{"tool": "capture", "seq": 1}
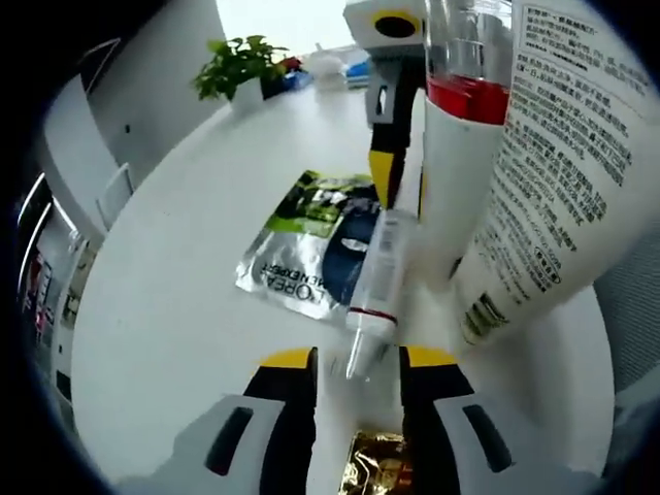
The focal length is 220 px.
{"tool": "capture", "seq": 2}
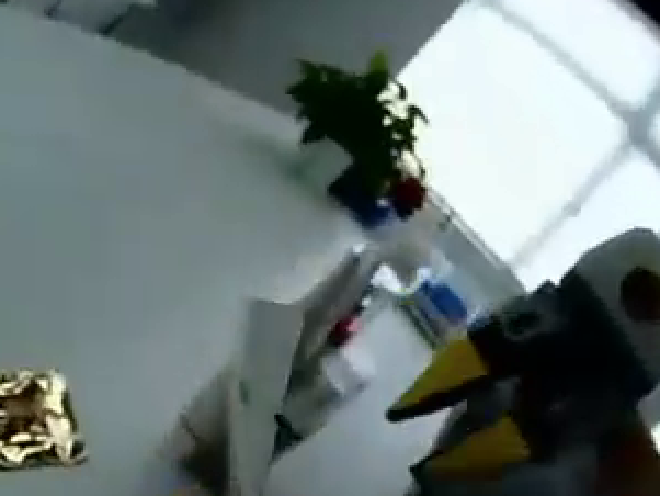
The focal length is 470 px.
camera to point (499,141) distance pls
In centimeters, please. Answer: 234.7
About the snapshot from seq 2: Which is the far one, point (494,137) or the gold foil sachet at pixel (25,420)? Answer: point (494,137)
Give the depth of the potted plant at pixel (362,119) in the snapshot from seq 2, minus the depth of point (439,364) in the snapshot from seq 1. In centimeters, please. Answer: 101.1
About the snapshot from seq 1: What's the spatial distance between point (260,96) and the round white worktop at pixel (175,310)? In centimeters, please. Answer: 85.5
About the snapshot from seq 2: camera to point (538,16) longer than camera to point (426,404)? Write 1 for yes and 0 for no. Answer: 1
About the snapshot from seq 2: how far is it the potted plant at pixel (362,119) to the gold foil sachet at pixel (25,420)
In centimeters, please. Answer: 100.8
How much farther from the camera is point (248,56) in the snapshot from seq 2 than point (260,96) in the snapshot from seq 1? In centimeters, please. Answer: 199.5
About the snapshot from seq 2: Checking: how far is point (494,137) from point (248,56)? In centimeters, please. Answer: 148.6
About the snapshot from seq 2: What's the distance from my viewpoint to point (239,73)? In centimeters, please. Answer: 267.7
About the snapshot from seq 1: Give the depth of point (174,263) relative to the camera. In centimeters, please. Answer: 21.4
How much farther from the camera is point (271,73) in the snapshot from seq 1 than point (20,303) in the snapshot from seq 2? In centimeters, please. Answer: 33.4
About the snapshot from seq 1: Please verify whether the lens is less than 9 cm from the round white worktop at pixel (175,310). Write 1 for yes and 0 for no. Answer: 0
